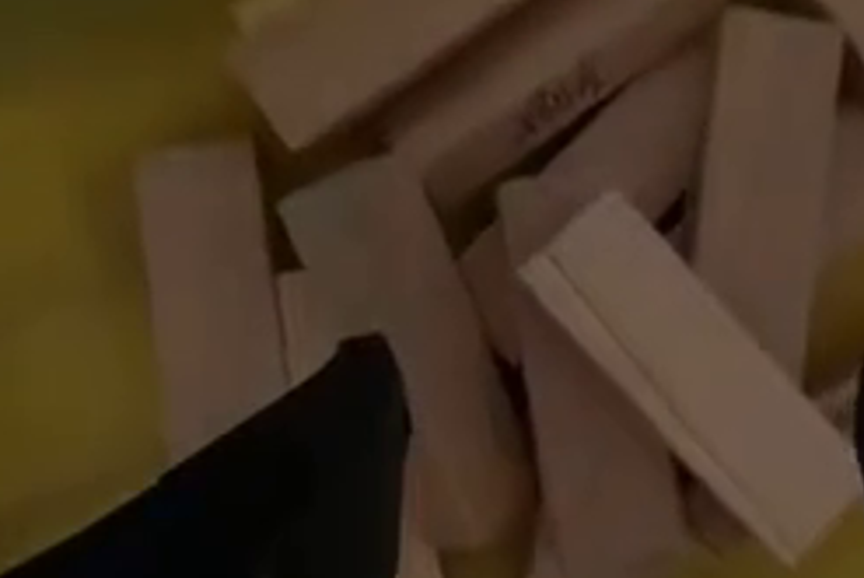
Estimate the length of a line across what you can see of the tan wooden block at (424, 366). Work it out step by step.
Actual size ≈ 7.6 cm
Edge pixels: (338, 171), (499, 537)
Size in the image = √((499 − 338)² + (537 − 171)²) = 400 px
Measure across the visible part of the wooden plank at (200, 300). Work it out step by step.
Actual size ≈ 2.4 cm
Edge pixels: (152, 307), (270, 292)
Size in the image = √((270 − 152)² + (307 − 292)²) = 119 px
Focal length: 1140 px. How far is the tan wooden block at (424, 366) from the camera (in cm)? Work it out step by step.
Distance = focal length × actual size / size in the image = 1140 × 7.6 / 400 = 21.7 cm
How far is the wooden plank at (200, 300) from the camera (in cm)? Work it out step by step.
Distance = focal length × actual size / size in the image = 1140 × 2.4 / 119 = 23.0 cm
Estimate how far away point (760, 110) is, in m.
0.23
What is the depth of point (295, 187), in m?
0.23
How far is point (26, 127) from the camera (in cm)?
23.9
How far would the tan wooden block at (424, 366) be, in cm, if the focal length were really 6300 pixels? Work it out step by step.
Distance = focal length × actual size / size in the image = 6300 × 7.6 / 400 = 119.7 cm
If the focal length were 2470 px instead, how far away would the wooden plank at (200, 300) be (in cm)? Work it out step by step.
Distance = focal length × actual size / size in the image = 2470 × 2.4 / 119 = 49.8 cm
